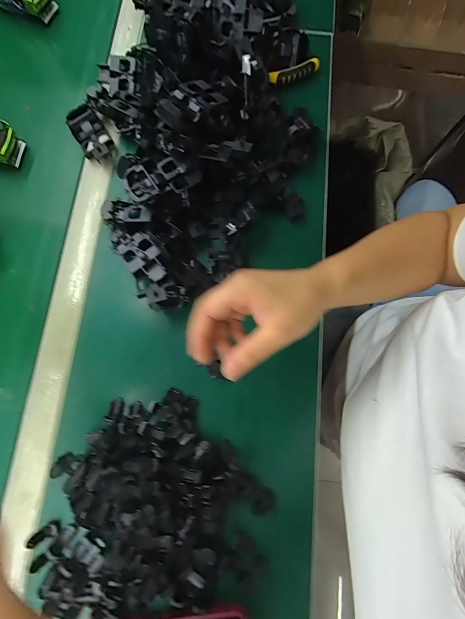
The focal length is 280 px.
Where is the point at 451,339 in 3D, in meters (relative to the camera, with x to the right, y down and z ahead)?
(0.188, 0.026, 0.243)

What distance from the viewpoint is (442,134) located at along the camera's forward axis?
1329mm

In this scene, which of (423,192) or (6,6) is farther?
(423,192)

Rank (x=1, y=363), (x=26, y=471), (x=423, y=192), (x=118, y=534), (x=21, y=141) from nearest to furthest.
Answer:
1. (x=118, y=534)
2. (x=26, y=471)
3. (x=1, y=363)
4. (x=21, y=141)
5. (x=423, y=192)

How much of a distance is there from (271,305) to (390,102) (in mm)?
1417

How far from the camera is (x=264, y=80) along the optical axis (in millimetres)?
379

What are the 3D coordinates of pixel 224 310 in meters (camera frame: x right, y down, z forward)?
(-0.007, 0.001, 0.231)

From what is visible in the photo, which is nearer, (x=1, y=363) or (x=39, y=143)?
(x=1, y=363)

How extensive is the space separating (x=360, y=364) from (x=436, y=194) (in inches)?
20.86

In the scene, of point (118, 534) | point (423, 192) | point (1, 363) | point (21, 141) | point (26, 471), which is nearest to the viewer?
point (118, 534)

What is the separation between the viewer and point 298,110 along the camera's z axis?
39.4cm

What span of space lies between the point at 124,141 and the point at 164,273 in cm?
21.4

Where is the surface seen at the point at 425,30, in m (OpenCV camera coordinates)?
(0.432, -0.624, 0.631)

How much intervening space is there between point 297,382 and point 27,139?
0.494m

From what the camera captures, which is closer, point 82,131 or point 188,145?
point 188,145

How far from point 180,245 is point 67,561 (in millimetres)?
360

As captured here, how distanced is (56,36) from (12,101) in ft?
0.479

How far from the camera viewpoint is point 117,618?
27.8 centimetres

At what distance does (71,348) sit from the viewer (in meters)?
0.346

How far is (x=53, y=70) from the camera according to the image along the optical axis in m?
0.423

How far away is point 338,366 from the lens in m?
0.467

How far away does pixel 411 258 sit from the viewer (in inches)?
11.68

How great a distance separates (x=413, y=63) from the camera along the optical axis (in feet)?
2.094
